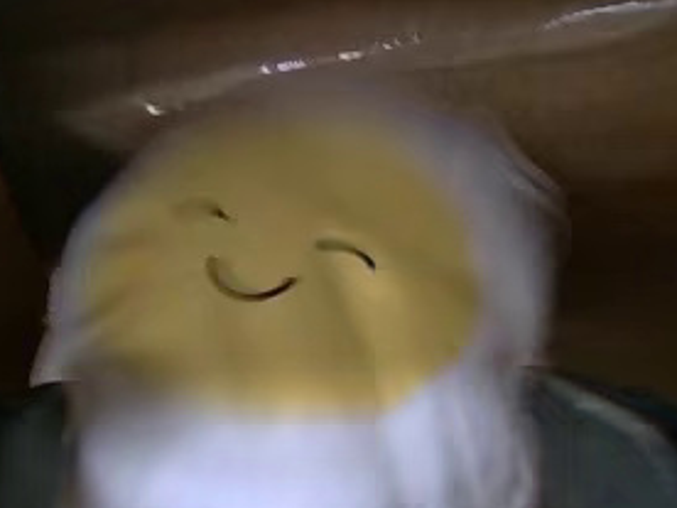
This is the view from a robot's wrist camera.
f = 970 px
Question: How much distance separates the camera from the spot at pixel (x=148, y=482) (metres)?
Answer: 0.102 m

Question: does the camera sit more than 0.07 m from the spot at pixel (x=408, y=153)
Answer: Yep

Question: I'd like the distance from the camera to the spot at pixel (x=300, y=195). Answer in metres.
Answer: 0.119 m

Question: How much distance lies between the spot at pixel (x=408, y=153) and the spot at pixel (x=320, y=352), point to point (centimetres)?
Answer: 3.0 cm

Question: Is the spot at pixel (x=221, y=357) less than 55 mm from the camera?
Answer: Nope

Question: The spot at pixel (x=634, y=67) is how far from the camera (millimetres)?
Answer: 177 mm

